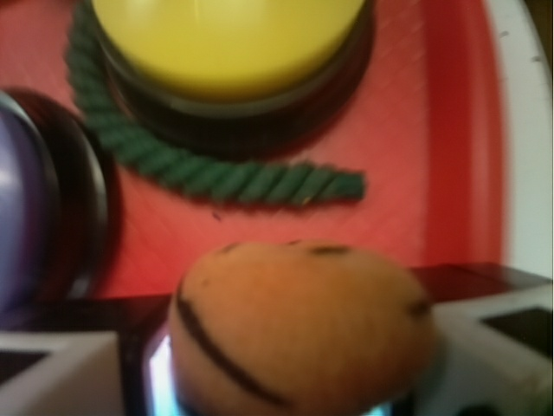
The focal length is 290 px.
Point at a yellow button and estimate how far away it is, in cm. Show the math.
Pixel: (209, 49)
Opposite edges: (119, 50), (336, 50)
Size in pixels = 336 - 119 = 217 px
Actual size: about 4.9 cm
Depth = focal length * actual size / size in pixels = 290 * 4.9 / 217 = 6.5 cm
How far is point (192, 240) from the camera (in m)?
0.089
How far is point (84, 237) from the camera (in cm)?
7.4
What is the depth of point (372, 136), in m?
0.094
